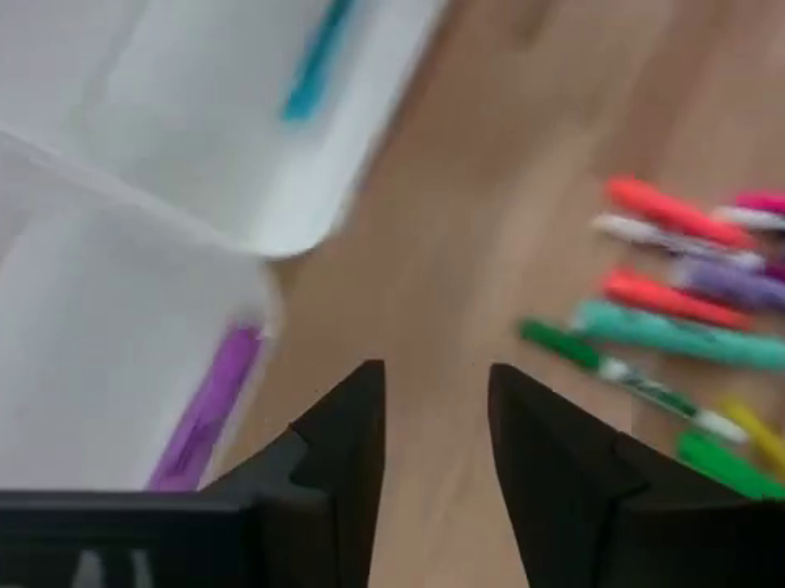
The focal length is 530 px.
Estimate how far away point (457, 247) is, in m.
0.27
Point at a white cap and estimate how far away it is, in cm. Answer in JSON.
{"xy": [710, 422], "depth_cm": 27.7}
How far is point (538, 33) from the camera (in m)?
0.28
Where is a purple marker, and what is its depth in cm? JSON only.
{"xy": [713, 280], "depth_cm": 27.0}
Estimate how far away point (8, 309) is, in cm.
23.5
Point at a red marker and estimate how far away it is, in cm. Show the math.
Pixel: (633, 193)
Opposite edges: (608, 182), (747, 248)
Apparent span = sqrt((747 - 608)^2 + (248 - 182)^2) = 154 px
Physical span: about 8.4 cm
Distance from the camera = focal length * physical span / apparent span = 530 * 8.4 / 154 = 28.9 cm
